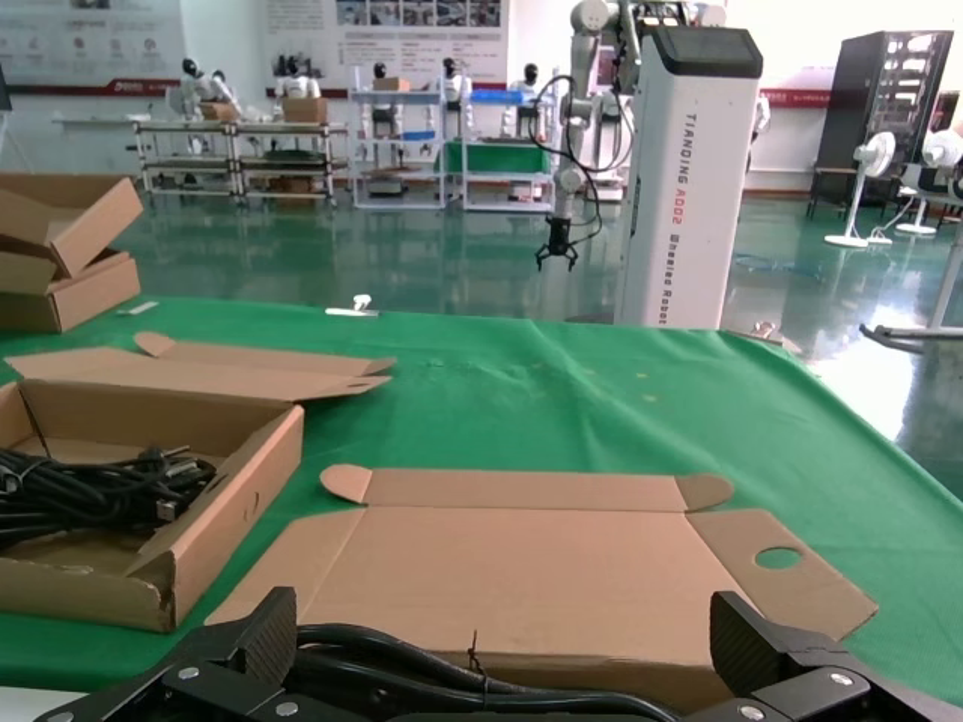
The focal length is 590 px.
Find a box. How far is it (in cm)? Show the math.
Position in the image: (583, 578)
Endpoints: (292, 523), (864, 621)
Size in the image = sqrt((864 - 292)^2 + (621 - 523)^2) = 580 px
Physical size ≈ 34.0 cm
Depth = focal length * physical size / size in the image = 590 * 34.0 / 580 = 34.6 cm
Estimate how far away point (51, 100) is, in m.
4.31
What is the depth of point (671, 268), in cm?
155.9
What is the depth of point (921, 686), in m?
0.31
